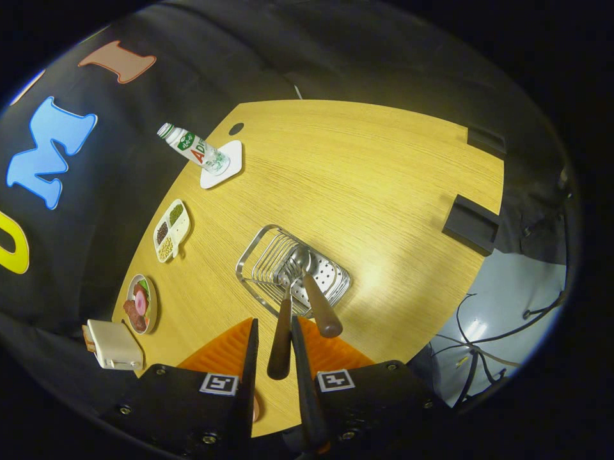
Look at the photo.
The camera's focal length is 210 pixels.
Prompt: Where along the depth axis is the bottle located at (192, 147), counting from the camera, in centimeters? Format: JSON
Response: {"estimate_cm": 36.6}

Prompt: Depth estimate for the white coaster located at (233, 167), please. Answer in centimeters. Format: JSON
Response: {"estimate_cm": 43.3}

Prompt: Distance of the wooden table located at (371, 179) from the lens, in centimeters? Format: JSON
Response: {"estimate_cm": 29.1}

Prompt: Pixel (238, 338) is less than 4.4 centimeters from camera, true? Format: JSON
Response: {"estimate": false}

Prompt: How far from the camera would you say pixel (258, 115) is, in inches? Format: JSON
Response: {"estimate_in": 20.8}

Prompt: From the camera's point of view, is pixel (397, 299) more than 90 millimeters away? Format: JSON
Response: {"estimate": true}

